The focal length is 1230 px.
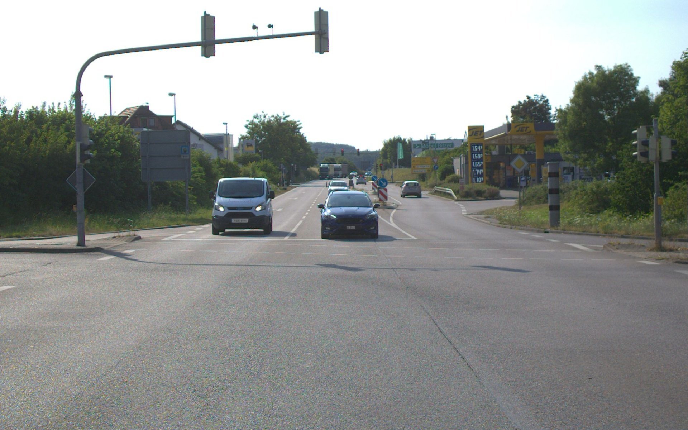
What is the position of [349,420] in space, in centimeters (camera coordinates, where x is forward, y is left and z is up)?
(829, -5, -141)

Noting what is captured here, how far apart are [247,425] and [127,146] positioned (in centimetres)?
5643

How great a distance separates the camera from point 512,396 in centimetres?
939

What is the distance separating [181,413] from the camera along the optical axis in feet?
28.3

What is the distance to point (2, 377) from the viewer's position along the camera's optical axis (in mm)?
10173

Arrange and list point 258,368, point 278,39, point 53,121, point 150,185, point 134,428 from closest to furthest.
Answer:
point 134,428
point 258,368
point 278,39
point 53,121
point 150,185

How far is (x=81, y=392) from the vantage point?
942 cm

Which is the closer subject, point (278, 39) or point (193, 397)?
point (193, 397)

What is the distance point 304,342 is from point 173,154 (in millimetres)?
49651

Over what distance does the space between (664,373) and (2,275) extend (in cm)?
1522

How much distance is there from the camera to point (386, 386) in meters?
9.75

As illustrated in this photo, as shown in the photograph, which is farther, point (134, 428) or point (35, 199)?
point (35, 199)

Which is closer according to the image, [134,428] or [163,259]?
[134,428]

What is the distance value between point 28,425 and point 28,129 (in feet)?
160

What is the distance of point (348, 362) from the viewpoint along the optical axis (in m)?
11.2

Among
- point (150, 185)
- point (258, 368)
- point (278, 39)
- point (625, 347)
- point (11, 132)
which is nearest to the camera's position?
point (258, 368)

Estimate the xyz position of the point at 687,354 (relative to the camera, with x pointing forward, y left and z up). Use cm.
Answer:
(1189, -334, -138)

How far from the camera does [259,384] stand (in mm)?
9839

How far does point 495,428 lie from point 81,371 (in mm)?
4017

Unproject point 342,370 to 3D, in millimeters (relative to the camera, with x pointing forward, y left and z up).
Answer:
(10637, -1, -1375)

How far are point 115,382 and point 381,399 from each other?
225 centimetres

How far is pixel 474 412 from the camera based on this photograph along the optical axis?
8.67 meters

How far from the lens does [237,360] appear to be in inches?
447
